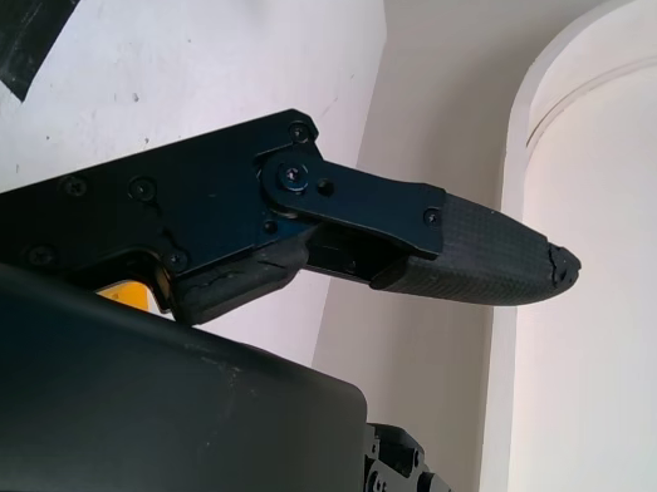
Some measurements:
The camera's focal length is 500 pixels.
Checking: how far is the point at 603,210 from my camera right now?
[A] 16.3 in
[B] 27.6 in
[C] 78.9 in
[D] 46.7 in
B
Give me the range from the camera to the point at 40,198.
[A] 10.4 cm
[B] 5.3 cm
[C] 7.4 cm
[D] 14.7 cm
C
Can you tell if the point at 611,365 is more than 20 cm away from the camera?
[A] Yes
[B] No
A
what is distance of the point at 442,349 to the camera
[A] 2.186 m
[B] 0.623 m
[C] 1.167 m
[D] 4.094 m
B
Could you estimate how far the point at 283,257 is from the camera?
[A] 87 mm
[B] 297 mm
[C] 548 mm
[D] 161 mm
A
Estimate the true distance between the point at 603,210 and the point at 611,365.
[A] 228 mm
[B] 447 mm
A
